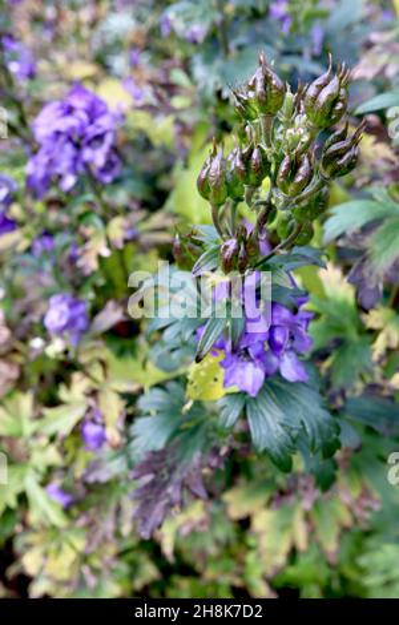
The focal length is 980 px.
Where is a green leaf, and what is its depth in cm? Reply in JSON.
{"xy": [307, 414], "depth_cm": 30.9}
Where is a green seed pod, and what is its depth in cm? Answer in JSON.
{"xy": [327, 99], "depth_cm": 25.9}
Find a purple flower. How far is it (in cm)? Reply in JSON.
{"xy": [264, 342], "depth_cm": 30.4}
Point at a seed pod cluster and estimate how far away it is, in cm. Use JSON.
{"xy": [279, 160], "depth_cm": 27.0}
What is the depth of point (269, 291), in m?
0.294
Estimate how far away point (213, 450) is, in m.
0.344
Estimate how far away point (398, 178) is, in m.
0.369
